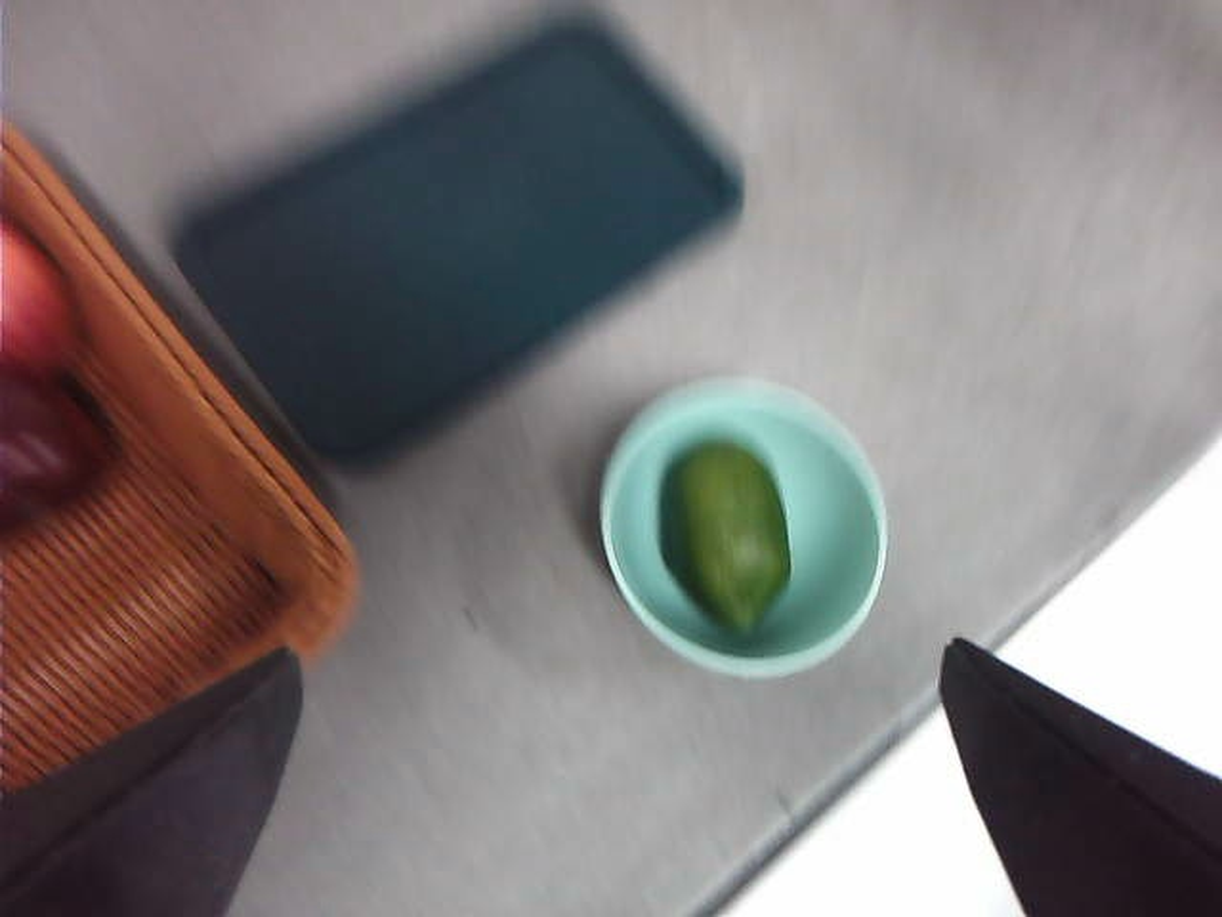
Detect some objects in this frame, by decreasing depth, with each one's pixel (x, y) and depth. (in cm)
- dark rectangular tray: [375, 281]; 44.2 cm
- mint green bowl: [831, 491]; 39.3 cm
- orange woven basket: [199, 553]; 38.5 cm
- green vegetable: [724, 524]; 37.6 cm
- red apple: [39, 327]; 36.3 cm
- red apple: [50, 447]; 34.2 cm

